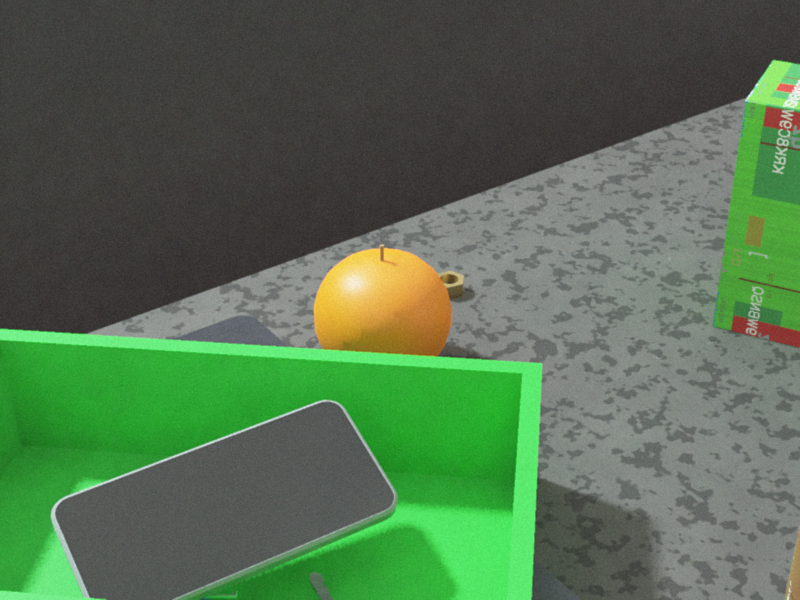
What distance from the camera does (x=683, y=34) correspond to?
1.492 meters

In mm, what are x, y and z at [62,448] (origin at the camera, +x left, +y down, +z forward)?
(191, 84, 733)

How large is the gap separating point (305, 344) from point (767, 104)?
31.7cm

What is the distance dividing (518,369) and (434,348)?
0.335ft

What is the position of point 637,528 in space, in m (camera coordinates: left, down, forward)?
(-0.124, 0.120, 0.679)

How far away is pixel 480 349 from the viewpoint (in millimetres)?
821

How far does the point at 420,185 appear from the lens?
1.343 metres

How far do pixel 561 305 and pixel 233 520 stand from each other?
1.077ft

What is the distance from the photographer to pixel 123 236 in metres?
1.151

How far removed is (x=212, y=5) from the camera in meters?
1.104

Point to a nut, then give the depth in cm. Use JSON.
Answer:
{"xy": [453, 283], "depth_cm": 88.3}

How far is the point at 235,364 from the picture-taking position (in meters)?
0.687

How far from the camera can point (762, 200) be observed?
0.783 meters

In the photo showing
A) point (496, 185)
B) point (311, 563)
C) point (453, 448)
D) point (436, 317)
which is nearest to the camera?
point (311, 563)

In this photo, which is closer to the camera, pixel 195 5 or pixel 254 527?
pixel 254 527

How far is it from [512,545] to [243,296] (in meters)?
0.369

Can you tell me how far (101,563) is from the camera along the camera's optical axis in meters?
0.593

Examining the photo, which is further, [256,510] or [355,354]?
[355,354]
